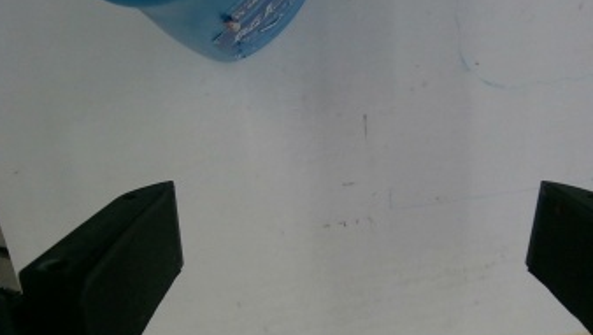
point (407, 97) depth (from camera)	241 millimetres
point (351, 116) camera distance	243 millimetres
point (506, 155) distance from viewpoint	251 millimetres
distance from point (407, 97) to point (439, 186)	65 millimetres
